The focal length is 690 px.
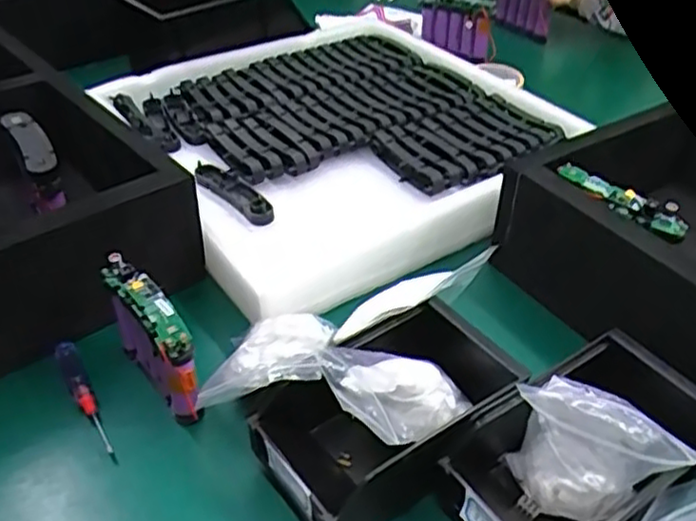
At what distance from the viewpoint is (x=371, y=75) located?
90.2 centimetres

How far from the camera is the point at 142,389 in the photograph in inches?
22.23

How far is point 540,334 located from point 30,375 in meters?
0.453

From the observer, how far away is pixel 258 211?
69.4 centimetres

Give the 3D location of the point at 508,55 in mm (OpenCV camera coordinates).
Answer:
(267, -342, 1152)

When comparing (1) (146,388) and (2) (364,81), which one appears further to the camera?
(2) (364,81)

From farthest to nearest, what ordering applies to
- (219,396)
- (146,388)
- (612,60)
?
(612,60)
(146,388)
(219,396)

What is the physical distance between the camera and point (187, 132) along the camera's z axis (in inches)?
32.33

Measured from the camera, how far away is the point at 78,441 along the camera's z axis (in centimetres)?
52.6

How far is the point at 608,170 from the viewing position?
0.667 meters

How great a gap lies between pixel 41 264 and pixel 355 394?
297mm

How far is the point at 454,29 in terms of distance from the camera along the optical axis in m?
1.044

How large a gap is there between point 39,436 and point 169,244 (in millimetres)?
197

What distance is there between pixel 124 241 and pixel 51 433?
0.550ft

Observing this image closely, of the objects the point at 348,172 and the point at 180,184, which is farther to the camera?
the point at 348,172

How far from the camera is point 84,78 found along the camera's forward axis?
3.407 feet

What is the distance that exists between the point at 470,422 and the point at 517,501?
76 millimetres

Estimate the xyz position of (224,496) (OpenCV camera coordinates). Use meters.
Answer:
(-0.088, 0.169, 0.493)

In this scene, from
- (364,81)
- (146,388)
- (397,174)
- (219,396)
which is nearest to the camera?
(219,396)

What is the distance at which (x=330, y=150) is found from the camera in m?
0.776

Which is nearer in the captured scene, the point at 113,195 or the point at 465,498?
the point at 465,498

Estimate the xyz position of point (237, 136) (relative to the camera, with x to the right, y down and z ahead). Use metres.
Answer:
(-0.126, -0.141, 0.785)

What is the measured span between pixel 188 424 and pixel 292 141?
0.358 metres
